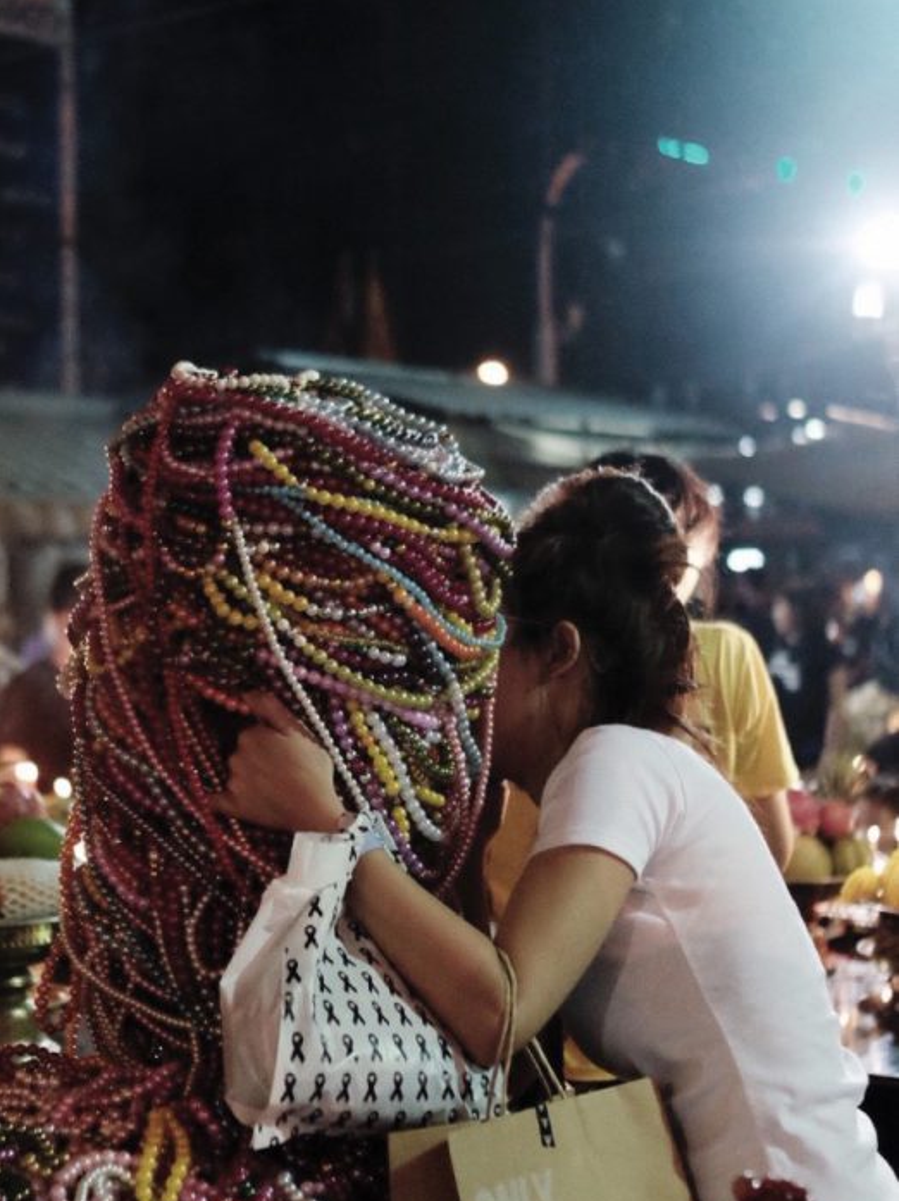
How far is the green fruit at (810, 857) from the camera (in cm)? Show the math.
Edges: (809, 834), (809, 885)
Physical size ≈ 10.4 cm
Size in pixels = 885 - 834 = 51 px
Focal length ≈ 1630 px
Distance = focal length × physical size / size in pixels = 1630 × 10.4 / 51 = 332.4 cm
